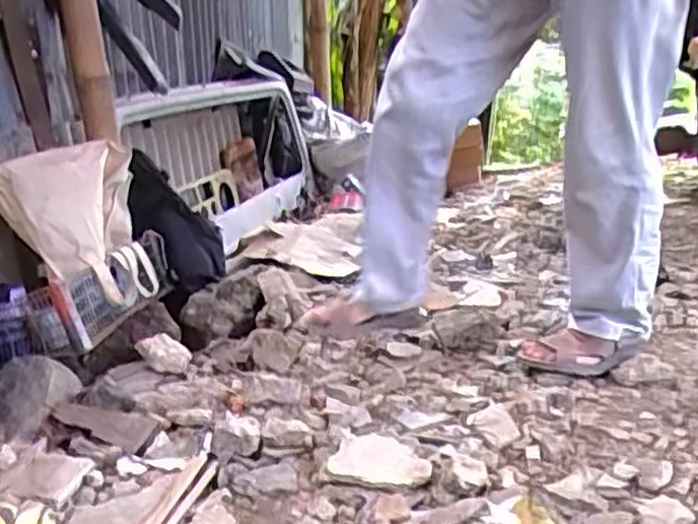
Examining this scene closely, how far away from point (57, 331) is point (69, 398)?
12.5 cm

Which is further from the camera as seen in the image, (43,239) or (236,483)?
(43,239)

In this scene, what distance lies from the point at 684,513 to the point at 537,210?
1568mm

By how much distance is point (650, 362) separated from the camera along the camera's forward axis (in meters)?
1.406

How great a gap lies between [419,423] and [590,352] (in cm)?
37.5

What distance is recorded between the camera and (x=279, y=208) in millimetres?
2469

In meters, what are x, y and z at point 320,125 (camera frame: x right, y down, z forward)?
(-0.102, -0.483, 2.712)

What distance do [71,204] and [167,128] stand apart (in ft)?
2.740

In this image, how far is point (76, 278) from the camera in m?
1.431

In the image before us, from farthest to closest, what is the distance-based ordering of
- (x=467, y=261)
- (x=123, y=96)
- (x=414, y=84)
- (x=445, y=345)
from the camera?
(x=467, y=261)
(x=123, y=96)
(x=445, y=345)
(x=414, y=84)

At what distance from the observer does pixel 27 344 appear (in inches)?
55.89

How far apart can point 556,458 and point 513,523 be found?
0.628ft

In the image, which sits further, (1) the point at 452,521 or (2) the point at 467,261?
(2) the point at 467,261

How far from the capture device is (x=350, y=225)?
2.489 metres

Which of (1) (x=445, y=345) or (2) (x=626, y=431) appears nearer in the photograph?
(2) (x=626, y=431)

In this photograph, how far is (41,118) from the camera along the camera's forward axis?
162.1cm

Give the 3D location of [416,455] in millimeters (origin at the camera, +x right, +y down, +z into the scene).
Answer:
(104, 298, 1181)

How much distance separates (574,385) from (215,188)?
132.0cm

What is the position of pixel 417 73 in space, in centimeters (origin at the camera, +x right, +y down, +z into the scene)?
(10.0, -27.4, 111.7)

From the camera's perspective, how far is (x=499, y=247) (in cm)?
221.7

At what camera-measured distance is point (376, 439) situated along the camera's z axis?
1215mm

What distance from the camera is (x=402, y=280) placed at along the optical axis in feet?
4.604

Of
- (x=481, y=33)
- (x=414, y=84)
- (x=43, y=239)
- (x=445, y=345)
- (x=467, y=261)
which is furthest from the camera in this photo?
(x=467, y=261)
